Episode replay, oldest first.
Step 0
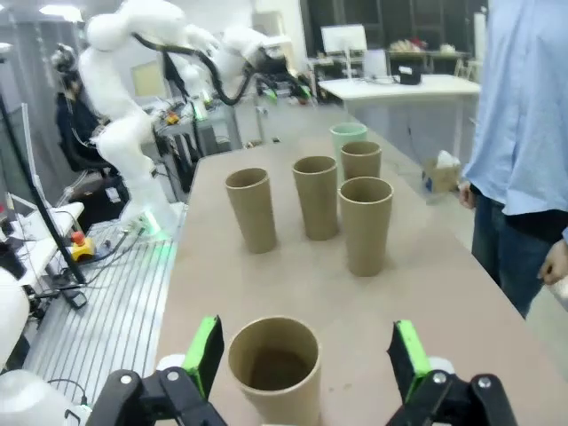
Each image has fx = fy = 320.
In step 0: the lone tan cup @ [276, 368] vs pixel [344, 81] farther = Pixel [344, 81].
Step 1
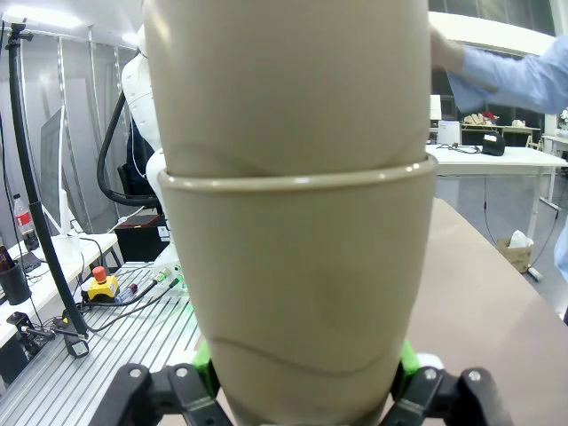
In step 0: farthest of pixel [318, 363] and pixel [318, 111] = Pixel [318, 111].
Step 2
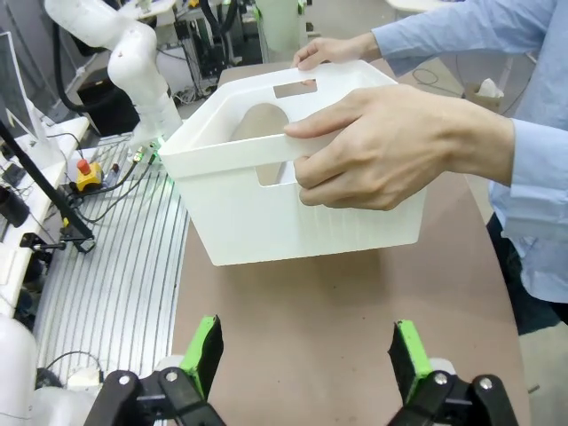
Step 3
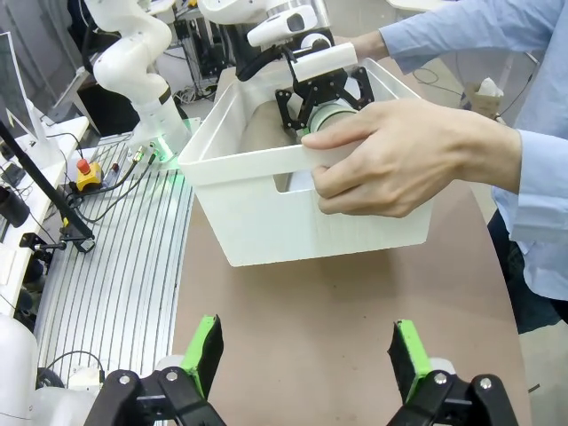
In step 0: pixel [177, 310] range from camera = 54.9 cm.
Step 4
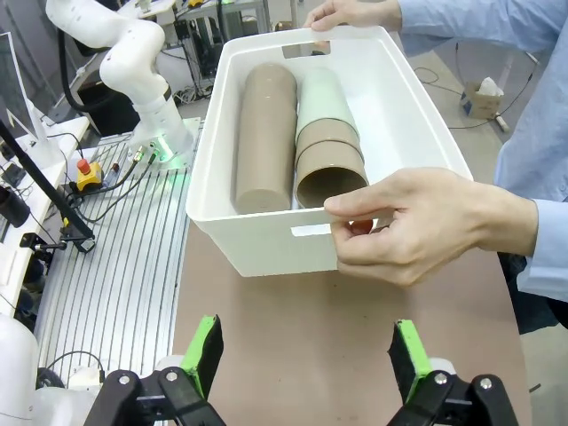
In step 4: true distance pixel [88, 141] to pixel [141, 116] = 183.1 cm.
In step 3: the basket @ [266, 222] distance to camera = 34.1 cm.
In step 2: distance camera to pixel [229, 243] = 35.2 cm.
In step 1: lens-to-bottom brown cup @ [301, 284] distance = 6.8 cm.
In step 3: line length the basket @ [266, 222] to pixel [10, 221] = 88.9 cm.
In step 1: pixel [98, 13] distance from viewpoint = 286.4 cm.
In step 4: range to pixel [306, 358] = 45.8 cm.
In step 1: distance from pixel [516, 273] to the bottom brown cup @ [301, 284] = 63.9 cm.
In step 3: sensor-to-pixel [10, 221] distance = 70.8 cm.
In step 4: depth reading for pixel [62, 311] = 68.1 cm.
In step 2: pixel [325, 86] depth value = 53.4 cm.
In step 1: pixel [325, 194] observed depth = 6.1 cm.
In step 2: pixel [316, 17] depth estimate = 325.0 cm.
